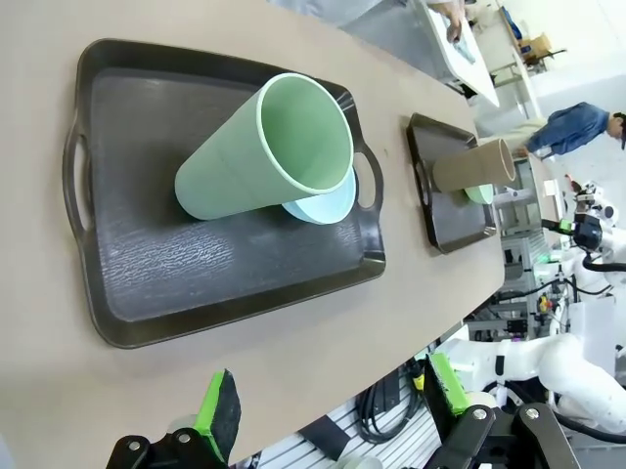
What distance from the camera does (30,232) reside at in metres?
0.227

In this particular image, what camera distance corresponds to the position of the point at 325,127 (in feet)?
0.879

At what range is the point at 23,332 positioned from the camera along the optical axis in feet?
0.695

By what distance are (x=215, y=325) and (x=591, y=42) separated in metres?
4.850

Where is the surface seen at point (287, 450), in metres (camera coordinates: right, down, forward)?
(-0.045, 0.361, 0.538)

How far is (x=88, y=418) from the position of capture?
0.776ft

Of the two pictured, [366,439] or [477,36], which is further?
[477,36]

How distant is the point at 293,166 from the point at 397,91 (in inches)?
18.53

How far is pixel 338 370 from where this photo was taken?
0.451 m

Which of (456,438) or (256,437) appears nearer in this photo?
(456,438)

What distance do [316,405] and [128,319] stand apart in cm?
25.7

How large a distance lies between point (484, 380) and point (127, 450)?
1.001 metres

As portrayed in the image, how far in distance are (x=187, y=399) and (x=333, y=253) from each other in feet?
0.835

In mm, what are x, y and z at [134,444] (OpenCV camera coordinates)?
(-51, 58, 80)

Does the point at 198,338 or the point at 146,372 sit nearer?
the point at 146,372

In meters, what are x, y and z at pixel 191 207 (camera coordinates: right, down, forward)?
(-0.114, -0.031, 0.319)

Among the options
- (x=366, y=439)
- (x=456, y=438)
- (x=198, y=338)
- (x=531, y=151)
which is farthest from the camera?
(x=531, y=151)

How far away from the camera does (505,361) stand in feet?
2.676

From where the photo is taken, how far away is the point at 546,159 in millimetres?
2311

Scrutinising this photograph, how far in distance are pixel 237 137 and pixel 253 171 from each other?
0.025m

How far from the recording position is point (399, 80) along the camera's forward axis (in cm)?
68.0

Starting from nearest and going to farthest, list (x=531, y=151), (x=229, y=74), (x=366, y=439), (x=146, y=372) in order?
(x=146, y=372) → (x=229, y=74) → (x=366, y=439) → (x=531, y=151)

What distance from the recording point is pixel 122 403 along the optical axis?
10.31 inches
